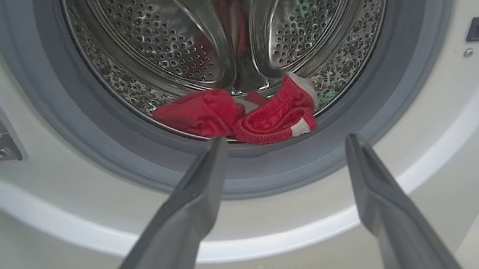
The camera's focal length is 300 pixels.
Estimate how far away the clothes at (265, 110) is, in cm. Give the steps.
Physical size ~ 14.9 cm
Edge pixels: (177, 129), (316, 100)
Size in the image = sqrt((316 - 177)**2 + (129 - 100)**2) = 142 px
Depth = focal length * physical size / size in the image = 300 * 14.9 / 142 = 31.5 cm
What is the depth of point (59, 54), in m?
0.19
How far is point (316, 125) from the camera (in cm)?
32.4
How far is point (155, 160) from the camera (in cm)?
24.5
